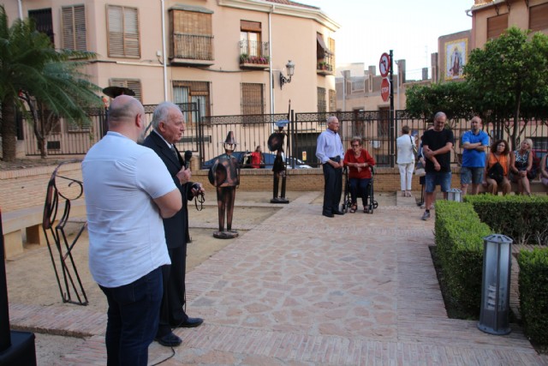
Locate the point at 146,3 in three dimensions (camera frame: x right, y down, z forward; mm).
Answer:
(-5608, -7930, 21625)

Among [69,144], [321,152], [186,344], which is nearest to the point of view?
[186,344]

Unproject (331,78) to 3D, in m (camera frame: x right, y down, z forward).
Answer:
(3.53, -6.38, 29.94)

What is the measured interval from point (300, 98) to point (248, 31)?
4.41 meters

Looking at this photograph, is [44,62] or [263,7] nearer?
[44,62]

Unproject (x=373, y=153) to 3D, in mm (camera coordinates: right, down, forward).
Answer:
(2861, -835, 14062)

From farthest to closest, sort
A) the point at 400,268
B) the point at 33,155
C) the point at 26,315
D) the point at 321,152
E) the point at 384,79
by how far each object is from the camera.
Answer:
the point at 33,155
the point at 384,79
the point at 321,152
the point at 400,268
the point at 26,315

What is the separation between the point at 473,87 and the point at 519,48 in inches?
52.7

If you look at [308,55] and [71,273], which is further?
[308,55]

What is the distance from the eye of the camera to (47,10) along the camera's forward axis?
21047 millimetres

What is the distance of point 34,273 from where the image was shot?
251 inches

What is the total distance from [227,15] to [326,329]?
2162 cm

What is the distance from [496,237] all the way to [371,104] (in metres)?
41.2

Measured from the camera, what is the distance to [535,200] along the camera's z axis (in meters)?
7.25

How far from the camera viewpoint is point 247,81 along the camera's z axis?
2434 centimetres

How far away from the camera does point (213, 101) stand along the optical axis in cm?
2344

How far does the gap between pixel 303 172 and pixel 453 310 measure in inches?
365

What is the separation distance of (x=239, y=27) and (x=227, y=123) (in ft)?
36.1

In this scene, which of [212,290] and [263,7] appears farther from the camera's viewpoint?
[263,7]

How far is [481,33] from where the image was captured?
26.8 metres

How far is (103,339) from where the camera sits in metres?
4.18

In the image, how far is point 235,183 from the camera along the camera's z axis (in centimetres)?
777

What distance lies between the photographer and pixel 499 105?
11.8 meters
